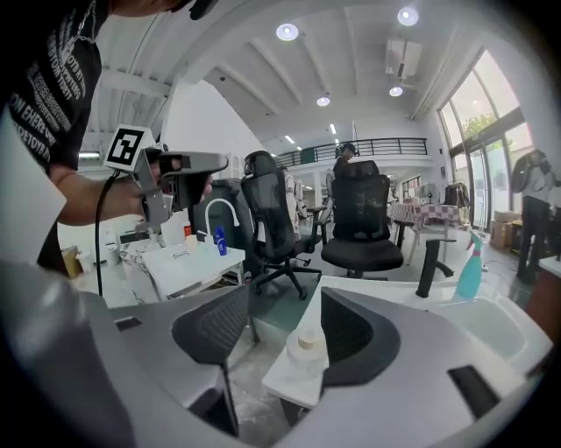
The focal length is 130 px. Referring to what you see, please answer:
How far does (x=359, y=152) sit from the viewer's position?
5.079 metres

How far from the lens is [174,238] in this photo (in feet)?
3.619

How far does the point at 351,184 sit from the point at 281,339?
1406 millimetres

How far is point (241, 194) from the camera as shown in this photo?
1.226 meters

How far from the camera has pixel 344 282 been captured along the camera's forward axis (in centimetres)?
43.6

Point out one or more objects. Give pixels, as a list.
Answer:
- bottle (307, 343)

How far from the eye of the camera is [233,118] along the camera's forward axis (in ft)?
8.594

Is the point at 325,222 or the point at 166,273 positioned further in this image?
the point at 325,222

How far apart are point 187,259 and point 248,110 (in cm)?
700.8

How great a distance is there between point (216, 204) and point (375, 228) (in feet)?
4.609

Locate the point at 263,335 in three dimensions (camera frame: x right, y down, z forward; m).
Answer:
(-0.142, 0.893, 0.852)

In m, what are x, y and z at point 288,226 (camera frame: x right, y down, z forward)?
(0.053, 0.027, 0.951)

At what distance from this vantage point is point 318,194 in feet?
19.963

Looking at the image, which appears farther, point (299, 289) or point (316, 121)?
point (316, 121)

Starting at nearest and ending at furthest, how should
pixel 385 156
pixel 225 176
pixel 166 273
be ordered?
pixel 166 273, pixel 225 176, pixel 385 156

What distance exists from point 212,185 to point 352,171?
50.91 inches

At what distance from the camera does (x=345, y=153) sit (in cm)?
173.0

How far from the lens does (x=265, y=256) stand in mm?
1074
